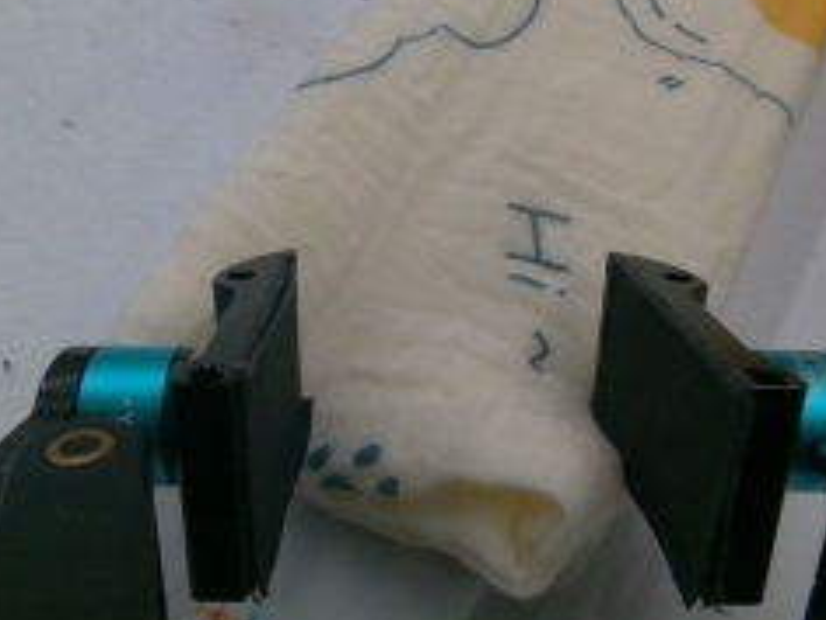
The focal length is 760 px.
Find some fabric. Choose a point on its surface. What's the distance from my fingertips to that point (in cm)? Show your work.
Where the fingertips would meet: at (443, 330), depth ≈ 11.4 cm
Fabric: at (540, 120), depth ≈ 12.8 cm
Forward = object depth − fingertip depth = 12.8 − 11.4 = 1.4 cm
Right of the fingertips ≈ 1.8 cm
Down from the fingertips ≈ -3.4 cm
Straight-line distance = √(forward² + right² + down²) = √(1.4² + 1.8² + (-3.4)²) = 4.1 cm
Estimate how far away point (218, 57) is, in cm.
14.8
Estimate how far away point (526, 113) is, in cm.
12.9
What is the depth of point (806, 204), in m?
0.132
